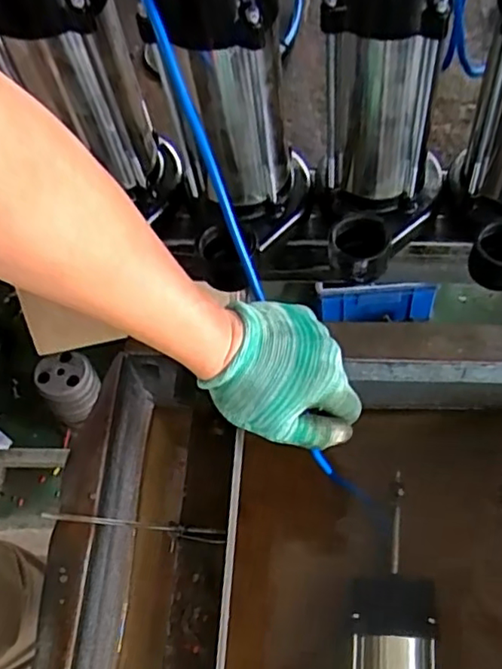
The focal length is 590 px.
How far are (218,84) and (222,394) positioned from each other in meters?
0.233

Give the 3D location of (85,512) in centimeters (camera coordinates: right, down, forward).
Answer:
(-13.5, 14.9, 47.7)

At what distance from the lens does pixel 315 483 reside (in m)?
0.652

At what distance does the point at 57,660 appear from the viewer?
407 millimetres

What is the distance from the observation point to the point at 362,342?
0.544 m

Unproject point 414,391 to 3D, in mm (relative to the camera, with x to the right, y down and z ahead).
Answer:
(161, 61, 570)

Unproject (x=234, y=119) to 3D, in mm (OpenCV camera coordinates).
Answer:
(-8, -156, 549)

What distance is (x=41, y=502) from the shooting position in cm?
134.2

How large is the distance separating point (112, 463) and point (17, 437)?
3.380 ft

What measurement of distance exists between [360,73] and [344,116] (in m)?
0.060

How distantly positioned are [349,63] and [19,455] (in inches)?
38.33

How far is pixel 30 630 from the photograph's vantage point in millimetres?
601

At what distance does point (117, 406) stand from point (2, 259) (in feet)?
0.807

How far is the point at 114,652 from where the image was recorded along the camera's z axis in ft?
1.585

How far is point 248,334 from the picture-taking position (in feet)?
1.481

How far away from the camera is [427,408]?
0.596m

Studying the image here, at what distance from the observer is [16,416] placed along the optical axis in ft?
4.884
